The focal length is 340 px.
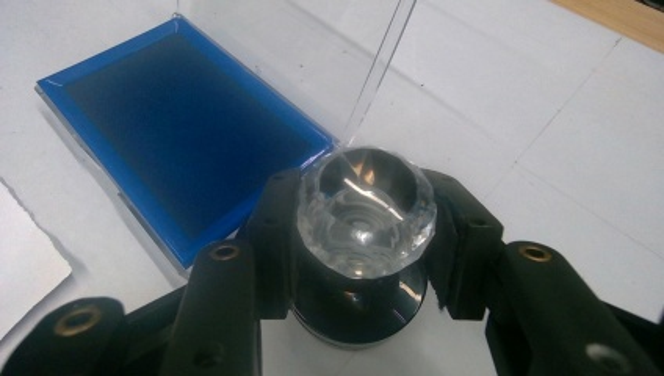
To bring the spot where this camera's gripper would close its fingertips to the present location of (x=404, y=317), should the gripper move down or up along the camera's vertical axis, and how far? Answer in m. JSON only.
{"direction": "down", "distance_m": 0.029}

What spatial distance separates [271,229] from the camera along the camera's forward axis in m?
0.076

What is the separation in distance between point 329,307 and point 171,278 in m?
0.080

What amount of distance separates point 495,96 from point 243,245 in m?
0.185

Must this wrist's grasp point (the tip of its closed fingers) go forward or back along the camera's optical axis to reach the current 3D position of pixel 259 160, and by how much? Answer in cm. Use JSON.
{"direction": "forward", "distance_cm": 4.1}

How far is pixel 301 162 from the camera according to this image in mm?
153

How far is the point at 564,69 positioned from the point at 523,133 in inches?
2.70

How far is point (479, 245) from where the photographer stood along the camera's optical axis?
0.075m

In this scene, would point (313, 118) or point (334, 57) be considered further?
point (334, 57)

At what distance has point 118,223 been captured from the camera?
0.151 metres

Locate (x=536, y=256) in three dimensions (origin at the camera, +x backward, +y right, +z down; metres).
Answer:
(-0.071, 0.043, 0.014)

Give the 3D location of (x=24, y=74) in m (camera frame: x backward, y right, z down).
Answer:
(-0.195, -0.177, -0.065)

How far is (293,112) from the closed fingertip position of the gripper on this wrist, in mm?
75

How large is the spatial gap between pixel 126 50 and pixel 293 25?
10.3cm

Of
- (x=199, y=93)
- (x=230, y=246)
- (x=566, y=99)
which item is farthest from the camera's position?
(x=566, y=99)

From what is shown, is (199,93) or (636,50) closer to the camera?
(199,93)

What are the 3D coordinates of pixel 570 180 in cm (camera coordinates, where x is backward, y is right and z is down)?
(-17.2, 12.2, -0.3)

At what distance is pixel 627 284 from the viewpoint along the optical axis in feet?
0.480

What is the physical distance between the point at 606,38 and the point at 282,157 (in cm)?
24.5

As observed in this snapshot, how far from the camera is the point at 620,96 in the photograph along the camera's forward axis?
0.206 metres

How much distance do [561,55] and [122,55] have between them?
0.268 m

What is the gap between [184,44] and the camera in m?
0.191

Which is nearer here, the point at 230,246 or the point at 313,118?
the point at 230,246

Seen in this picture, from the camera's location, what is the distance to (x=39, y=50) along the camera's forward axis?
205 mm

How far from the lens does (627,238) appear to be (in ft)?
0.515

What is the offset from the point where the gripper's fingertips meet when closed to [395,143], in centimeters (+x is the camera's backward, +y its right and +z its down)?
(-6.8, 2.5, -3.0)

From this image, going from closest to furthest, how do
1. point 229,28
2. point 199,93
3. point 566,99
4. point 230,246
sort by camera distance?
point 230,246
point 199,93
point 566,99
point 229,28
